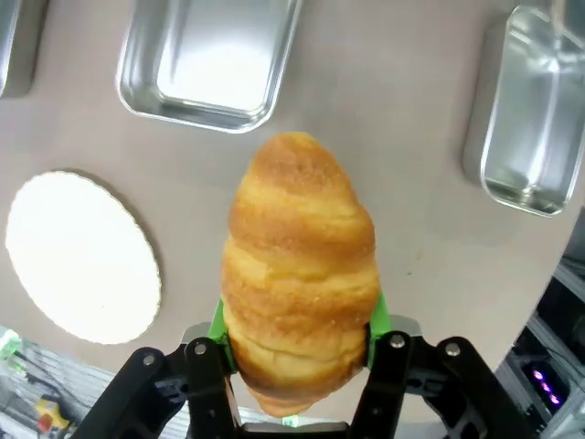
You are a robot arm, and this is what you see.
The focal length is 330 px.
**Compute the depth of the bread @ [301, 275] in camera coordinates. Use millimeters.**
98 mm

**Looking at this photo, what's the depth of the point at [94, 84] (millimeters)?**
262 mm

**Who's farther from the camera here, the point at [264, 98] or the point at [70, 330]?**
the point at [70, 330]

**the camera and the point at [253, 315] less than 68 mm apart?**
nope

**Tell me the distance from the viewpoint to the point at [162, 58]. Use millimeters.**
253 mm

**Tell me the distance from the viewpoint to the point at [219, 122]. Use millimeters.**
256 mm

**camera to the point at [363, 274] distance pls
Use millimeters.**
104 mm

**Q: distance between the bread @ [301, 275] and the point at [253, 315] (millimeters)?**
20 mm

